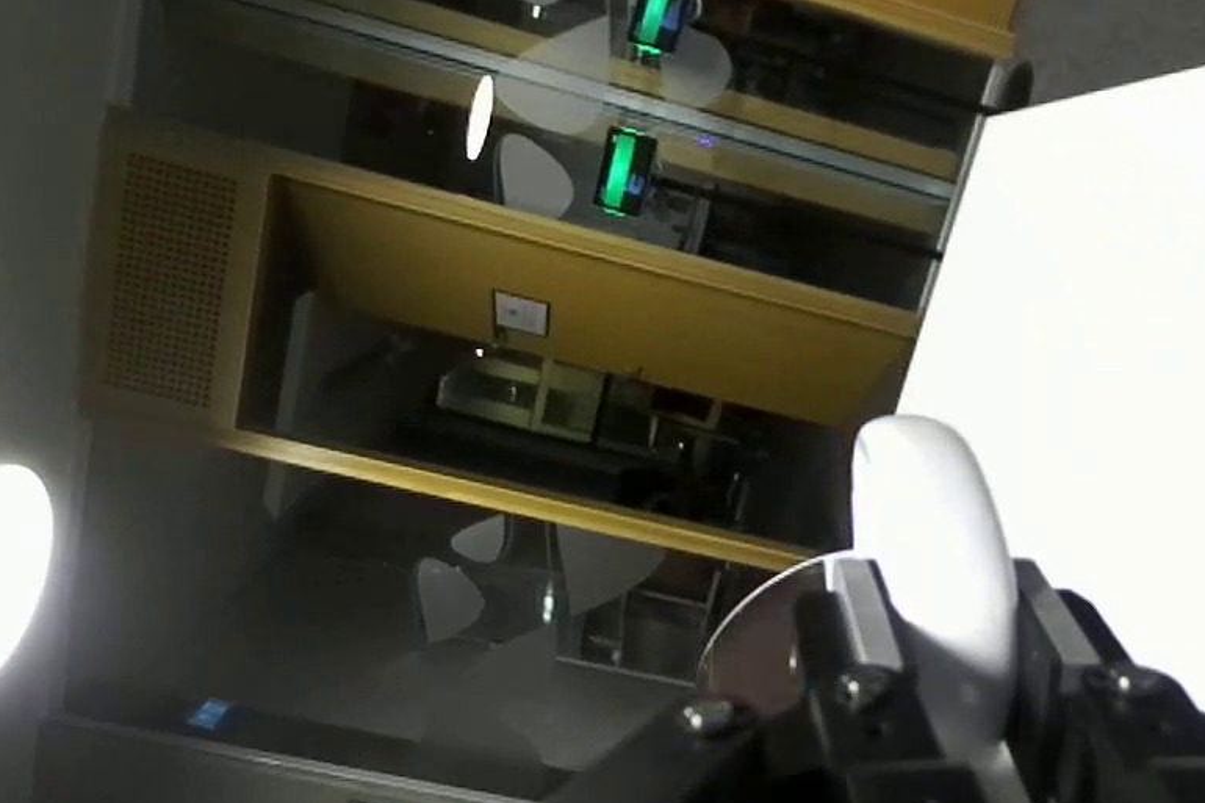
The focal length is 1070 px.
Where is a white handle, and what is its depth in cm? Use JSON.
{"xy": [939, 565], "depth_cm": 15.5}
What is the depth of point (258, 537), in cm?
496.5
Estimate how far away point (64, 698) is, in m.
4.185
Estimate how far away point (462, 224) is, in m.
3.774
